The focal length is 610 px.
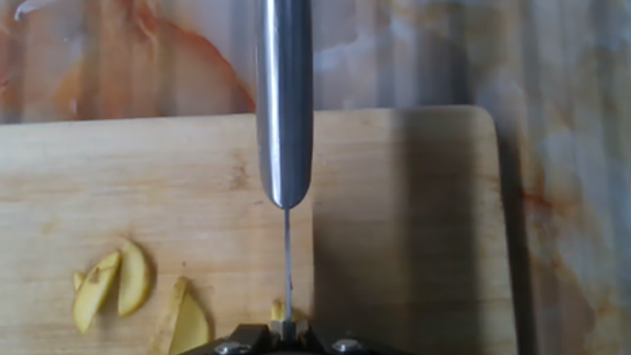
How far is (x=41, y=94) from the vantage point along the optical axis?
1.066 feet

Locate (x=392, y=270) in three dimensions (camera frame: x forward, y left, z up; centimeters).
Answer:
(30.4, -3.8, -4.6)

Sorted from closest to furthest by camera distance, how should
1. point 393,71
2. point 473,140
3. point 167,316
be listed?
1. point 167,316
2. point 473,140
3. point 393,71

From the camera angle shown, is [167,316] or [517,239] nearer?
[167,316]

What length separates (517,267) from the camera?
0.324 metres

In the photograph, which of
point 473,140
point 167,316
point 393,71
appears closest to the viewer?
point 167,316

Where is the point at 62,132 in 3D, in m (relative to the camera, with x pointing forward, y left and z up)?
(0.304, 0.127, 0.023)

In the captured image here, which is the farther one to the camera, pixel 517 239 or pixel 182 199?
pixel 517 239

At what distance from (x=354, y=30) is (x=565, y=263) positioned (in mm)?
167

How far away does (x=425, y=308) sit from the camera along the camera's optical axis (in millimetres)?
303

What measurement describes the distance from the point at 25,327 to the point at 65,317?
0.019 meters

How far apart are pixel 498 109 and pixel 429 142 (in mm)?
51

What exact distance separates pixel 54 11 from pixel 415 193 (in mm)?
218

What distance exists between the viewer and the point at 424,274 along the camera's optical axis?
305 mm

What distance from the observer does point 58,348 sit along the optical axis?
0.958 ft

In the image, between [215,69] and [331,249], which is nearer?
[331,249]

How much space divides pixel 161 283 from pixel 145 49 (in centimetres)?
12.7

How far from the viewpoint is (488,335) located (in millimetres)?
303

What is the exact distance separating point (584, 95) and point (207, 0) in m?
0.212

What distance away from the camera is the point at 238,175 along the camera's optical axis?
0.306m

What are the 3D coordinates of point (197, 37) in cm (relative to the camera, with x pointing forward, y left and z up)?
(33.2, 6.5, 7.7)

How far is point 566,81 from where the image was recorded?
0.337 meters

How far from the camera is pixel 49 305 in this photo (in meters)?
0.294
